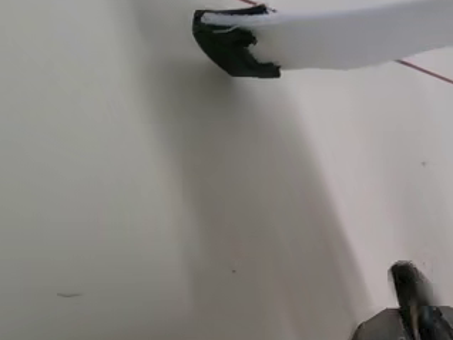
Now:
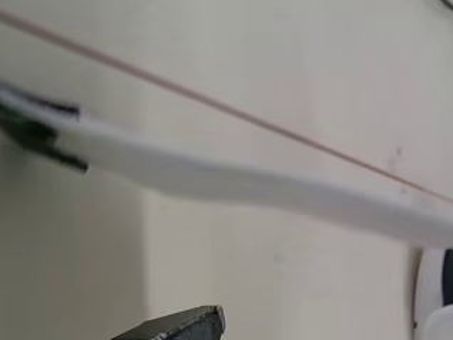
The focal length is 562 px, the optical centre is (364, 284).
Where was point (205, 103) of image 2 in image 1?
hidden
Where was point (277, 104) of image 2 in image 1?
hidden
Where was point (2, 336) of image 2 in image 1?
[259, 219]
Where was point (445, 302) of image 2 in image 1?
out of view
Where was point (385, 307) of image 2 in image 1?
out of view
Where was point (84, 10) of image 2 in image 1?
out of view
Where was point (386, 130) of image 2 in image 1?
out of view
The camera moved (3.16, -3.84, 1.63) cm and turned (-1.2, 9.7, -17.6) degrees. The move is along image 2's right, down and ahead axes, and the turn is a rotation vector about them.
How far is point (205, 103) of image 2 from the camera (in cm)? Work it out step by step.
Same point in image 1: hidden, so can't triangulate
Depth by eye ≈ 17.0 cm
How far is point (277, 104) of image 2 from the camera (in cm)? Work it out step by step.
Same point in image 1: hidden, so can't triangulate
Depth by eye ≈ 20.8 cm
